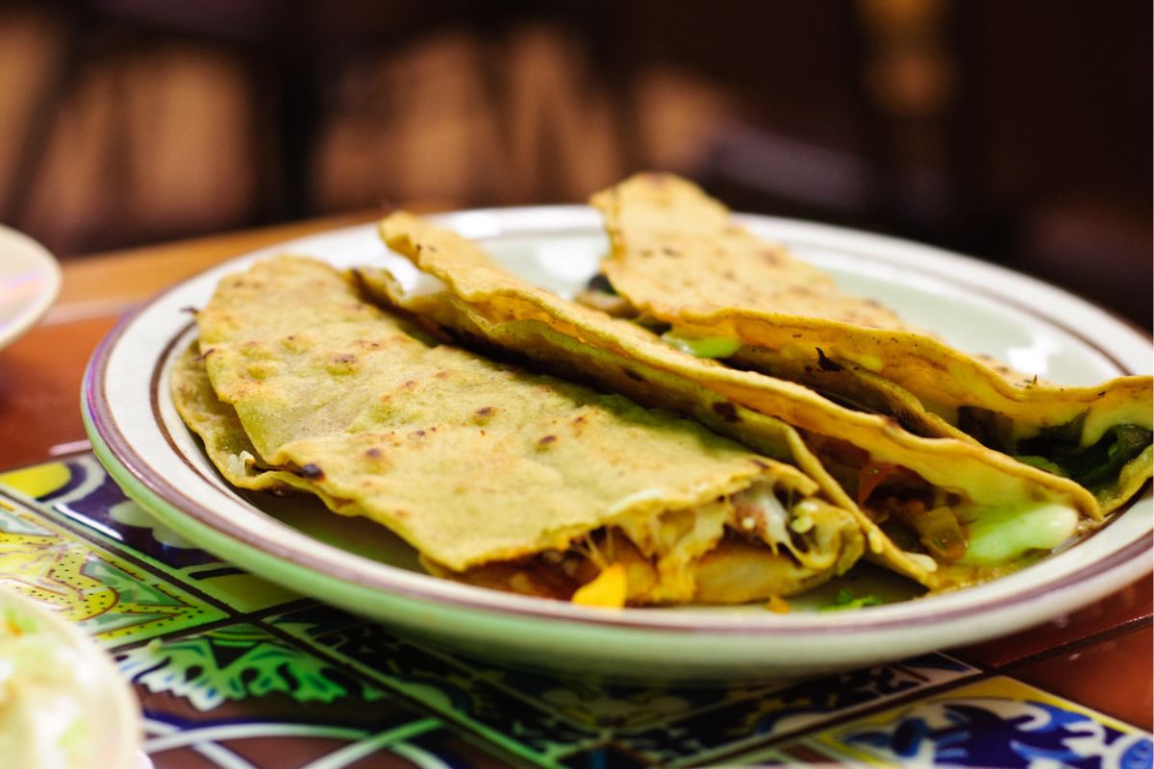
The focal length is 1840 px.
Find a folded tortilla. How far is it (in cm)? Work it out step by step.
Position in the image: (859, 450)
Edge pixels: (386, 236), (1061, 542)
Span in the image = √((1061 - 386)² + (542 - 236)²) = 741 px
Actual span ≈ 17.6 cm
Distance = focal length × actual span / span in the image = 1840 × 17.6 / 741 = 43.7 cm
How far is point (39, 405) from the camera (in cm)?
53.4
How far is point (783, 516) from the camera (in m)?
0.41
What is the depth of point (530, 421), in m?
0.43
